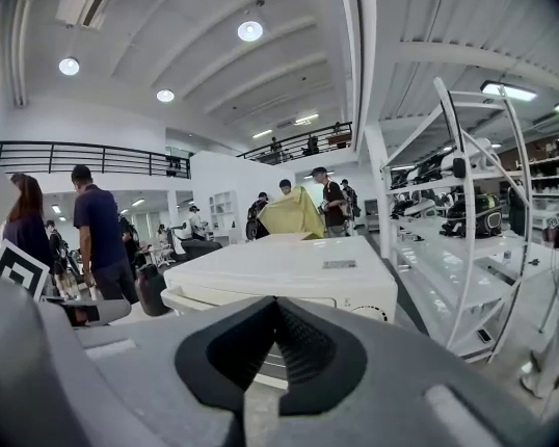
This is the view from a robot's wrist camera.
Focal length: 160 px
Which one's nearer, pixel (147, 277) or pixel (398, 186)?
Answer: pixel (147, 277)
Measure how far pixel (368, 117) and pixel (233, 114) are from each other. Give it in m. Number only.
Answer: 5.83
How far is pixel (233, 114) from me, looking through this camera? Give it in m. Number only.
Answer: 5.70
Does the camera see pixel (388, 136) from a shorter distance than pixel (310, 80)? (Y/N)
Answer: Y
